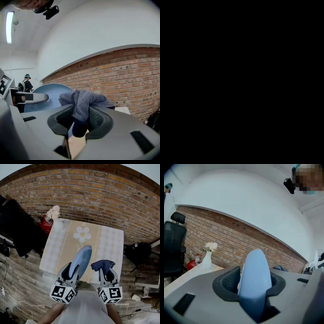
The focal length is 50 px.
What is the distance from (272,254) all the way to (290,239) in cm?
46.3

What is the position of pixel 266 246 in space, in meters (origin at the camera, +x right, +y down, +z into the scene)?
(0.409, 0.037, 0.782)

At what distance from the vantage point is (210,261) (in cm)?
44.6

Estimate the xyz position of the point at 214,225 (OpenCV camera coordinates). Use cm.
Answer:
(-50.0, -30.4, 70.1)

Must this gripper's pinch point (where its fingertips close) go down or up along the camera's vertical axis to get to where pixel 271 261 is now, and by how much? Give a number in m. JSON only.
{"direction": "down", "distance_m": 0.307}

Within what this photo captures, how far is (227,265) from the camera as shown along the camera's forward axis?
0.741 metres

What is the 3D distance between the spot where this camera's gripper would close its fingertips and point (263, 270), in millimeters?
36

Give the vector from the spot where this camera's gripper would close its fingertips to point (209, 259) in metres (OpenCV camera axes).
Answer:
(-0.386, 0.110, 0.333)

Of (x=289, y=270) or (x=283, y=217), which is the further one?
(x=289, y=270)

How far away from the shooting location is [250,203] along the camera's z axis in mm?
577

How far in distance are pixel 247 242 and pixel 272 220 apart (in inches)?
21.21

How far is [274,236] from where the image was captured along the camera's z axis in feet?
2.142

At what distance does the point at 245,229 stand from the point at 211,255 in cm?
72.1

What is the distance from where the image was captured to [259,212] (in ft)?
1.943

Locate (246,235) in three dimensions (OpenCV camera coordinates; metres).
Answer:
(0.031, -0.137, 0.744)

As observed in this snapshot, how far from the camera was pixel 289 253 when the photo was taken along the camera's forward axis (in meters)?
0.848

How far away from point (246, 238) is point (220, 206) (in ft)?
2.084

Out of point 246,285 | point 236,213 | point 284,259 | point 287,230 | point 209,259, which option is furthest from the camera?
point 284,259

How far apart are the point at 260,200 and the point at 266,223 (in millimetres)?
411

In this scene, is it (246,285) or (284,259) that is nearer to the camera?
(246,285)

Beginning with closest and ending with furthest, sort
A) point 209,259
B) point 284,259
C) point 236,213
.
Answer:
point 209,259
point 236,213
point 284,259

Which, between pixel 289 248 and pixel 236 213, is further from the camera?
pixel 289 248

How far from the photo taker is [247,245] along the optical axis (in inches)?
29.56

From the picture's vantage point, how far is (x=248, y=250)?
75.4 centimetres

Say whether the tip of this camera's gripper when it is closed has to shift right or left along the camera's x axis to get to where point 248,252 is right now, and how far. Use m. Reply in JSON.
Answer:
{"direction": "right", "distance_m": 0.051}

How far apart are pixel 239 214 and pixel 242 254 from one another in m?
0.598

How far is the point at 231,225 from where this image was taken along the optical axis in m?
0.722
